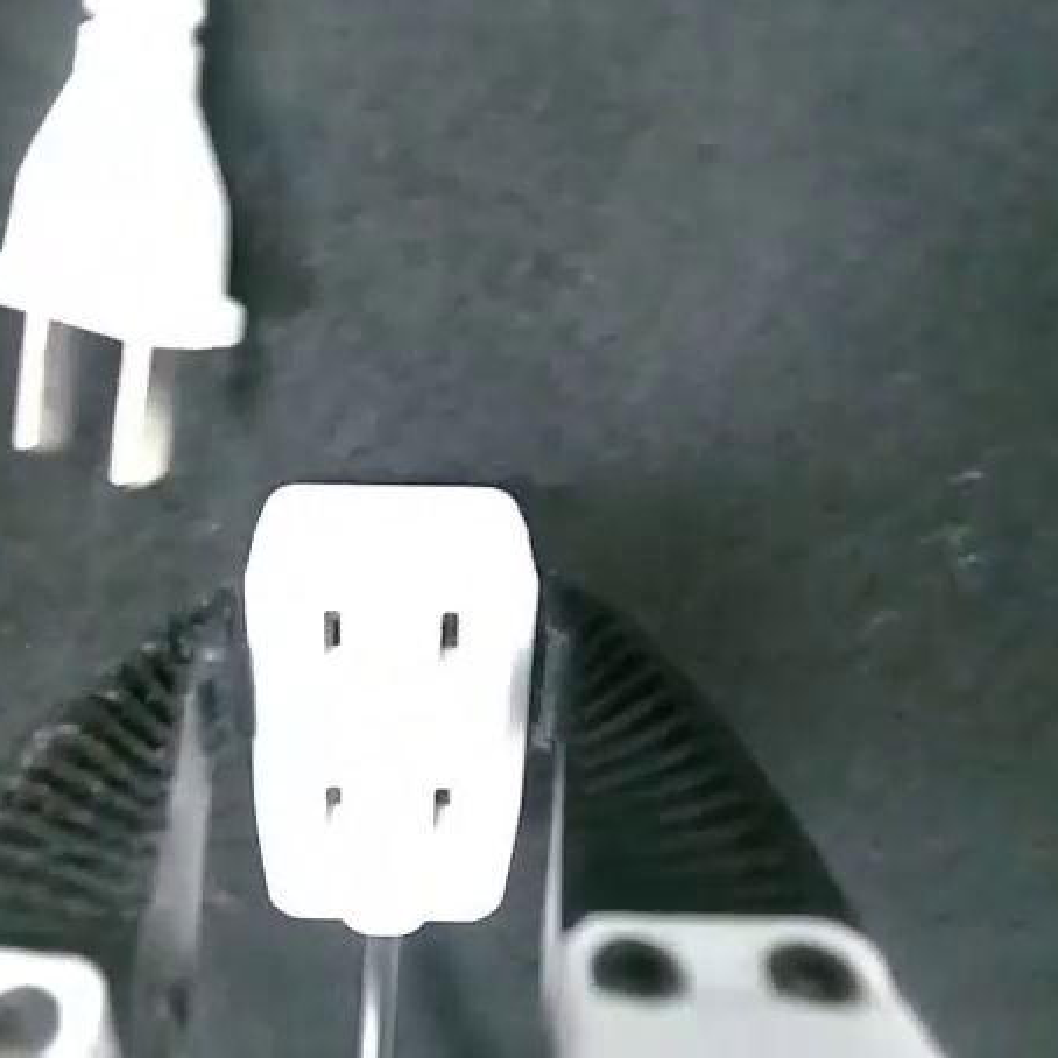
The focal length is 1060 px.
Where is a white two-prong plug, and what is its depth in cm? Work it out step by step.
Pixel: (115, 236)
Edge pixels: (8, 225), (223, 201)
Span in pixels = √((223 − 8)² + (225 − 201)²) = 216 px
Actual span ≈ 2.0 cm
Depth = focal length × actual span / span in pixels = 1060 × 2.0 / 216 = 9.8 cm
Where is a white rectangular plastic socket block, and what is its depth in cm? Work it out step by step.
Pixel: (390, 597)
Edge pixels: (255, 710), (527, 710)
Span in pixels = 527 − 255 = 272 px
Actual span ≈ 3.1 cm
Depth = focal length × actual span / span in pixels = 1060 × 3.1 / 272 = 12.1 cm
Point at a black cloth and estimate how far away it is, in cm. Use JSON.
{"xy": [728, 248], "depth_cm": 10.7}
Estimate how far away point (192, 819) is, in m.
0.100
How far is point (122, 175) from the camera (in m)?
0.097
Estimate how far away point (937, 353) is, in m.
0.110
